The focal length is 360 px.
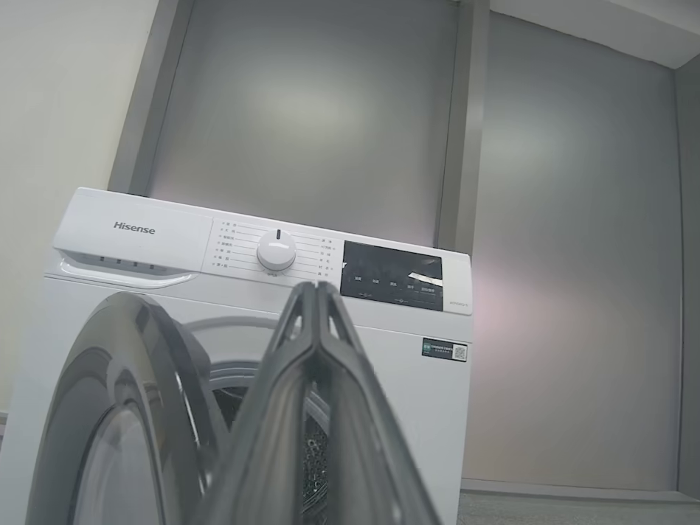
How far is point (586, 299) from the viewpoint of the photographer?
164.1cm

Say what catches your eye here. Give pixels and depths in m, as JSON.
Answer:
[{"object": "dial", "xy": [276, 251], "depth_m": 0.478}]

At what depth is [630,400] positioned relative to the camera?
1.631 meters

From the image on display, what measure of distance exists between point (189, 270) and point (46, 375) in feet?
0.676

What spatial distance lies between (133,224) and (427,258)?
405mm

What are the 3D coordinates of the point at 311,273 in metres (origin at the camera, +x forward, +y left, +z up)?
(0.490, 0.053, -0.016)

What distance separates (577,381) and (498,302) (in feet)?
1.596

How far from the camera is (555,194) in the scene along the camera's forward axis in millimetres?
1537

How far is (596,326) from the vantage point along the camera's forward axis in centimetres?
163.5

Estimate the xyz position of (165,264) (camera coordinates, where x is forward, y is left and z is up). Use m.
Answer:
(0.452, 0.239, -0.003)

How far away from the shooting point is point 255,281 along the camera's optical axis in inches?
18.64

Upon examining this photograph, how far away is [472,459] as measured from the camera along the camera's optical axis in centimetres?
143.9

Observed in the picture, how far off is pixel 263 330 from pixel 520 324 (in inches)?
53.94

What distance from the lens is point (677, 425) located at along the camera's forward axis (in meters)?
1.676

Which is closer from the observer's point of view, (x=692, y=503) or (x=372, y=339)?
(x=372, y=339)

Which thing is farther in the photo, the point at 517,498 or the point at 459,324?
the point at 517,498

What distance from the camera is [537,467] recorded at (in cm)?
150.4

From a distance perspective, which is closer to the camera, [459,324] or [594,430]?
[459,324]
